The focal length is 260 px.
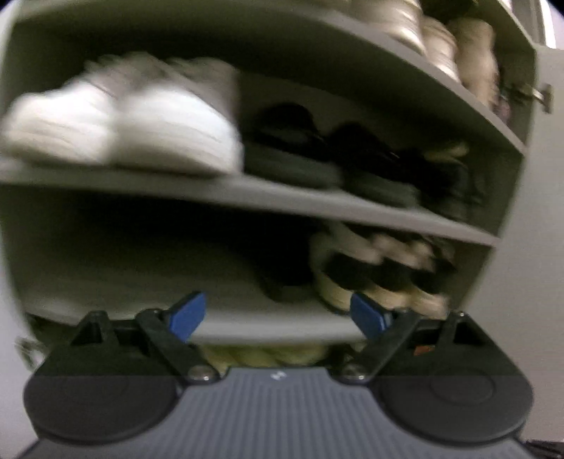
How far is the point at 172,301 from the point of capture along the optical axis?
1.010 feet

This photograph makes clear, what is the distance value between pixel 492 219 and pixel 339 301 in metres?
0.330

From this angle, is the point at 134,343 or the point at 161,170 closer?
the point at 134,343

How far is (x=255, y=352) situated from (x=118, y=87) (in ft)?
1.205

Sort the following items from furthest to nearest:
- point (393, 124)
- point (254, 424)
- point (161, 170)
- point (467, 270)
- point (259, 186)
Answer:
point (393, 124), point (467, 270), point (259, 186), point (161, 170), point (254, 424)

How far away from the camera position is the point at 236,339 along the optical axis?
0.958 ft

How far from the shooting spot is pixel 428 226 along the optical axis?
295 mm

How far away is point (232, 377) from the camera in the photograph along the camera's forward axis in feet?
0.188

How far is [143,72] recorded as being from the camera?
0.626ft

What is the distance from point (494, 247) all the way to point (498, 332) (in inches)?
6.17

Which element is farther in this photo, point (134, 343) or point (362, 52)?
point (362, 52)

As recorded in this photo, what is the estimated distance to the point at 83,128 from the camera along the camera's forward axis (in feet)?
0.465

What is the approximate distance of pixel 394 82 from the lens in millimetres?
278

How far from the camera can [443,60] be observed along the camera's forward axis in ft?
0.760

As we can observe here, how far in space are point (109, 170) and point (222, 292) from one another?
23.0 cm

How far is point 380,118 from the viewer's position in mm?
514

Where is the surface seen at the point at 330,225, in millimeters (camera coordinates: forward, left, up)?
(397, -73, 12)

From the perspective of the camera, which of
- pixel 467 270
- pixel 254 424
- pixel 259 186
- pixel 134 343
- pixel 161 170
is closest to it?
pixel 254 424

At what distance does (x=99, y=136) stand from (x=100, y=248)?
0.278m

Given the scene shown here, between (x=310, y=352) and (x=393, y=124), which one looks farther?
(x=393, y=124)

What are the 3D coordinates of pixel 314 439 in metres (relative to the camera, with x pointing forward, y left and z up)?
(0.038, -0.006, -0.039)

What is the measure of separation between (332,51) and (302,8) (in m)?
0.094

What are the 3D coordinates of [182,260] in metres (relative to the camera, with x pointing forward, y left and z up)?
(0.401, 0.160, -0.043)
